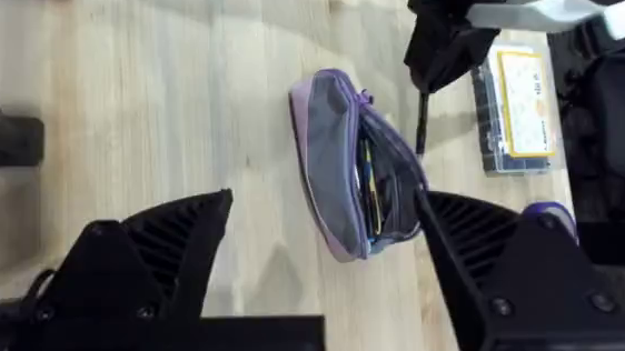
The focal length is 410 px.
Of point x=615, y=96 and point x=98, y=282, nearest the camera position is point x=98, y=282.
Measured from the camera, the farther of point x=101, y=161 and point x=597, y=30 is point x=101, y=161.
The estimated distance from point x=489, y=278 to point x=98, y=282 is 11.1 cm.
The distance from the camera to point x=489, y=278 is 11.7 cm.
The distance between the lens and point x=270, y=173 is 47.5 cm.
The distance from the camera to point x=544, y=289 is 11.2 cm.
